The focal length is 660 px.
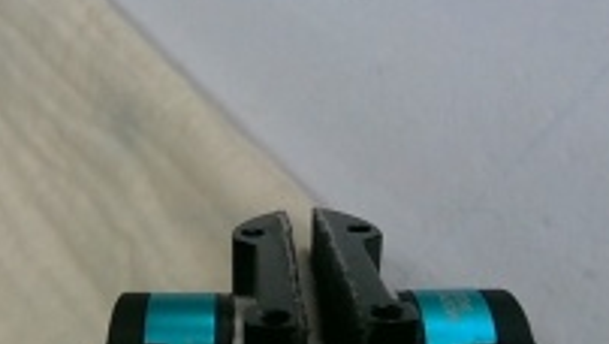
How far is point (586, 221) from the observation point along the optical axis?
5.21 inches

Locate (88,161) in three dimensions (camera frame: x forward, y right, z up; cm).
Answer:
(15.9, -5.4, 0.3)

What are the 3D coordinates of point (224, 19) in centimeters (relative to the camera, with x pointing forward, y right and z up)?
(17.8, -2.2, 4.0)

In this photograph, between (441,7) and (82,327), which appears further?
(441,7)

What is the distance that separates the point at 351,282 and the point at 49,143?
0.363 ft

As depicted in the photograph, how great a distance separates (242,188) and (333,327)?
50 mm

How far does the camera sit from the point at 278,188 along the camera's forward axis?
0.142 meters

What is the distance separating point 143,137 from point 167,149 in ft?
0.035

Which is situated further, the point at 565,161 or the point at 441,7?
the point at 441,7

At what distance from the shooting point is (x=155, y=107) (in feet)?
0.531

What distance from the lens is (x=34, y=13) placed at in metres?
0.189

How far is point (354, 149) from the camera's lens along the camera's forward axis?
150 millimetres

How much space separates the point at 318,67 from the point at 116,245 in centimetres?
6.5

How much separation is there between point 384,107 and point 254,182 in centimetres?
3.7

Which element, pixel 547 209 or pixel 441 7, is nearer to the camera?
pixel 547 209

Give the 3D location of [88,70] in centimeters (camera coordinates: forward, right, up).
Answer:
(17.4, -5.8, 2.7)

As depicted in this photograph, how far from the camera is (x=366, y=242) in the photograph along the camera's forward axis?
9.6cm

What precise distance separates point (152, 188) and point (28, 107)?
0.056 metres

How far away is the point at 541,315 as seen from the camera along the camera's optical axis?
12.4cm

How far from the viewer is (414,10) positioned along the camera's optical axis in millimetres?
168

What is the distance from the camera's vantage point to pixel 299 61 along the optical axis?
16.6cm
